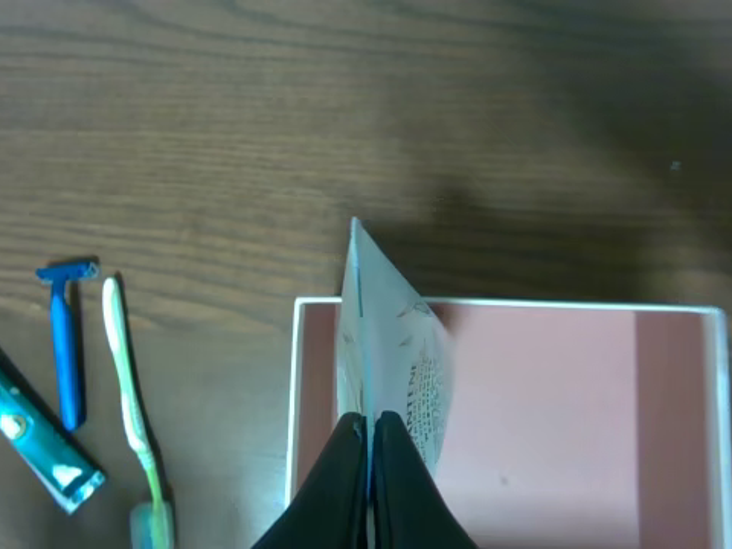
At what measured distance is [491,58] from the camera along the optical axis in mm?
328

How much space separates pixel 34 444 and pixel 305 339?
229 millimetres

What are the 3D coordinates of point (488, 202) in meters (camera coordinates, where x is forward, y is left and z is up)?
(0.320, -0.080, 0.047)

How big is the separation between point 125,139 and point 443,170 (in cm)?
23.0

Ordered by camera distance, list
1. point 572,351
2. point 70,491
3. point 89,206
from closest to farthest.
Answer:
1. point 572,351
2. point 70,491
3. point 89,206

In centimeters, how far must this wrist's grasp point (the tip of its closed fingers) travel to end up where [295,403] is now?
14.4

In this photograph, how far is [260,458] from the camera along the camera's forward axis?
0.325 m

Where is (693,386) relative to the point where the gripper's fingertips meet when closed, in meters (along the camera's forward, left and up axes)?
(0.141, -0.157, -0.019)

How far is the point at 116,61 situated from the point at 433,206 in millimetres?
259

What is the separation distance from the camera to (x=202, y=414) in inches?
13.10

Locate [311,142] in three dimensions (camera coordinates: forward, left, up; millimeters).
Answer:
(339, 37, 90)

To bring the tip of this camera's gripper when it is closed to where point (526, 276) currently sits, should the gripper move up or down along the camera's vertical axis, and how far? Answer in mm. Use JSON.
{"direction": "up", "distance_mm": 33}

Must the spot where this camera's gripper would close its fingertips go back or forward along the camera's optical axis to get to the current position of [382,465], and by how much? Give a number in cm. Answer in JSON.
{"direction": "back", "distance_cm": 2.4}

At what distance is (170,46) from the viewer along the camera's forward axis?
36.0 cm

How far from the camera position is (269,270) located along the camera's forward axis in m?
0.335

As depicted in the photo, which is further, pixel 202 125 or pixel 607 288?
pixel 202 125

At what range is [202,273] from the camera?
0.341m

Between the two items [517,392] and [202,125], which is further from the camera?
[202,125]

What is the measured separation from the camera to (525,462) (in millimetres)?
302

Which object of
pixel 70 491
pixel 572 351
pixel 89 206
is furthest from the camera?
pixel 89 206

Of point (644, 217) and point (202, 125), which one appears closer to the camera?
point (644, 217)

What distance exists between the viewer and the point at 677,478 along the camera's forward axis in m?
0.256

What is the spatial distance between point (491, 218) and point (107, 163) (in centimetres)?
27.6

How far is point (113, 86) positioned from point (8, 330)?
0.194 meters

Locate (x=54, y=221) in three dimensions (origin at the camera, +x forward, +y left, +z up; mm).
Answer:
(360, 228, 38)

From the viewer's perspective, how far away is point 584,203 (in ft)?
1.026

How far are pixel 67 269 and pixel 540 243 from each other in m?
0.322
